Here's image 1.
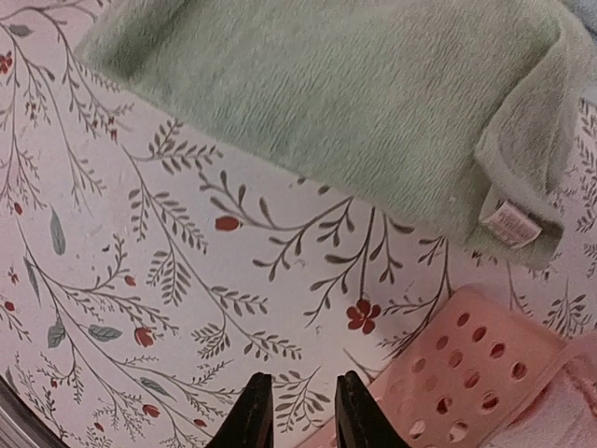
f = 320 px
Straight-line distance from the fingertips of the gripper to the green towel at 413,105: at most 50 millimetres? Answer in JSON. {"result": false}
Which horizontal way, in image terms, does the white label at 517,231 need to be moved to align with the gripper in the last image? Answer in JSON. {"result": "left"}
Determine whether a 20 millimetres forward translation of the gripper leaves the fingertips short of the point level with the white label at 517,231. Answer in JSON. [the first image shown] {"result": true}
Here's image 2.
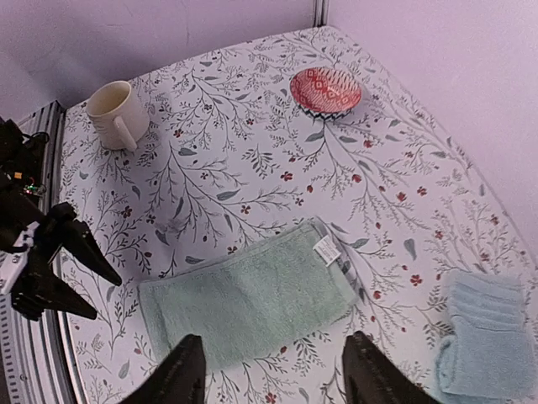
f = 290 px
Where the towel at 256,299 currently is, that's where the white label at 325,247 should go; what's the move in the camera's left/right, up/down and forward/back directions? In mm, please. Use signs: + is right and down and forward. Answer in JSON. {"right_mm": -88, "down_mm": 59, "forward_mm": -28}
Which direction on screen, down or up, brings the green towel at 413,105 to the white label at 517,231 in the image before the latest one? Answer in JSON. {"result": "down"}
